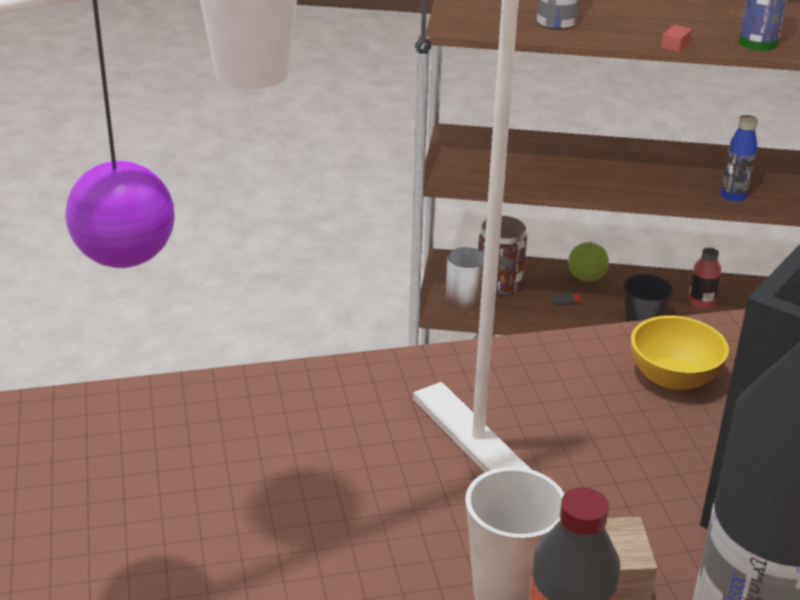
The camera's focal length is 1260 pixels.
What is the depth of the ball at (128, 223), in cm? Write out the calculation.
Physical span ≈ 6.5 cm
Opposite edges: (81, 176), (158, 252)
Span in pixels = √((158 - 81)² + (252 - 176)²) = 108 px
Depth = focal length × physical span / span in pixels = 1260 × 6.5 / 108 = 75.8 cm
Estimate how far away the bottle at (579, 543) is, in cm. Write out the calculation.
Physical span ≈ 4.8 cm
Opposite edges: (538, 543), (612, 543)
Span in pixels = 612 - 538 = 74 px
Depth = focal length × physical span / span in pixels = 1260 × 4.8 / 74 = 81.7 cm
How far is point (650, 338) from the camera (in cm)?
119.1
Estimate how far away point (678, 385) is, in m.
1.135
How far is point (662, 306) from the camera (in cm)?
222.0
